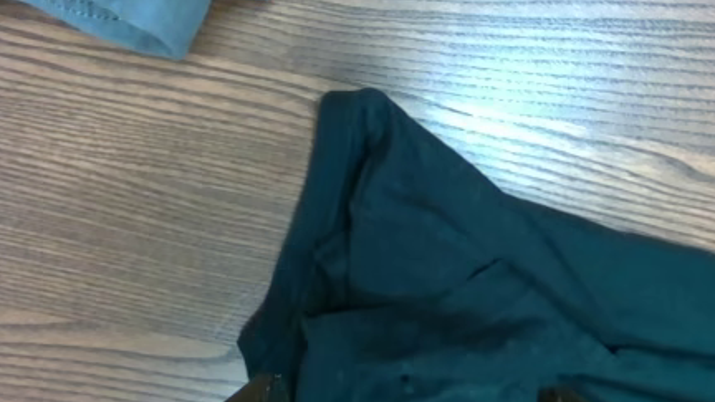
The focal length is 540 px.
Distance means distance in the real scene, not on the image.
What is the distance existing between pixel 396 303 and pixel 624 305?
0.13 m

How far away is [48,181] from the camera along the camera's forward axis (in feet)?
1.04

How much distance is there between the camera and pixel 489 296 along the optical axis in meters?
0.30

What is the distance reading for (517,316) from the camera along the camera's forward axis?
300 millimetres

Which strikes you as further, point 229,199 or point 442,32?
point 229,199

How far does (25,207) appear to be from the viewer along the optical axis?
0.32m

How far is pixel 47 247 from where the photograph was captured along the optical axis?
0.32 meters

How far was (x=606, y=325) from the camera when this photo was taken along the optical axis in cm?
29.8

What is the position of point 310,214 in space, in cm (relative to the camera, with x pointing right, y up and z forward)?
(-2.5, -0.7, 30.3)

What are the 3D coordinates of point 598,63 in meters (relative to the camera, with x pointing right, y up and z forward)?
(0.135, 0.077, 0.290)

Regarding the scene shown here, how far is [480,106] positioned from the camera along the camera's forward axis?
0.30 m

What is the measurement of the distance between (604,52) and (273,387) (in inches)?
10.85

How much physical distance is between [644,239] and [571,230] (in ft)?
0.15

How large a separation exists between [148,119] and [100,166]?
0.04 meters

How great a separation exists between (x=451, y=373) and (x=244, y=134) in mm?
179

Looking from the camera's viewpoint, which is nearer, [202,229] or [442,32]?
[442,32]

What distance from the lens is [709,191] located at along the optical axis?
29.5cm

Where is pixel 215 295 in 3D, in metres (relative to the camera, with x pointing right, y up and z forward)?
(-0.081, -0.055, 0.321)

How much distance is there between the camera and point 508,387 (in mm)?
304

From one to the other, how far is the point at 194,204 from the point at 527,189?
189 mm
